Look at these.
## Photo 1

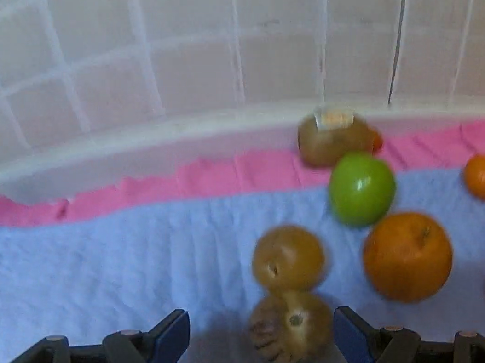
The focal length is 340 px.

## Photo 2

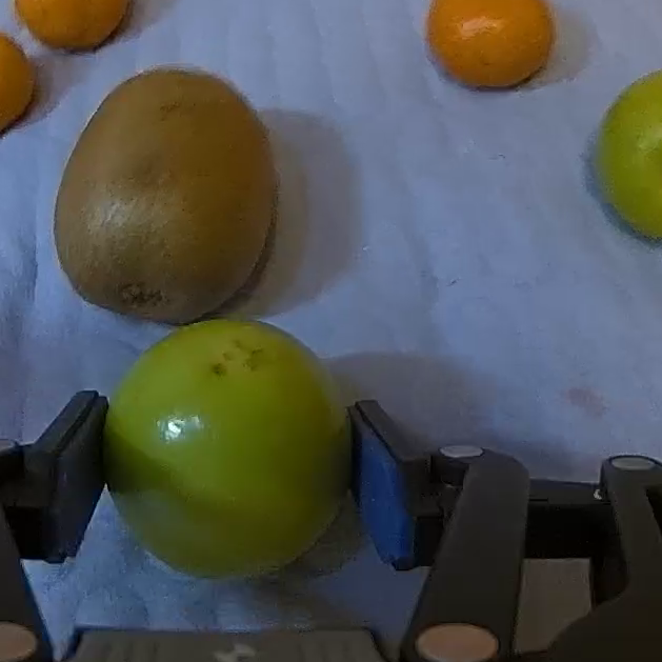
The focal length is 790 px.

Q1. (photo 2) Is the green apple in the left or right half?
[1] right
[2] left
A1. 2

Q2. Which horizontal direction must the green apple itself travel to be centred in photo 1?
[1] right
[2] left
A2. 2

